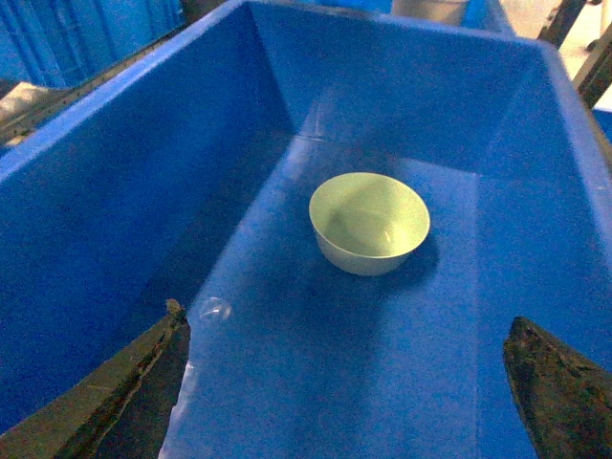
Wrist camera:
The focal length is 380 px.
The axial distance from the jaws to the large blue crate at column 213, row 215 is 30.6 cm.
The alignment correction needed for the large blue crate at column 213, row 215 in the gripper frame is 12.9 cm to the left and 12.4 cm down.
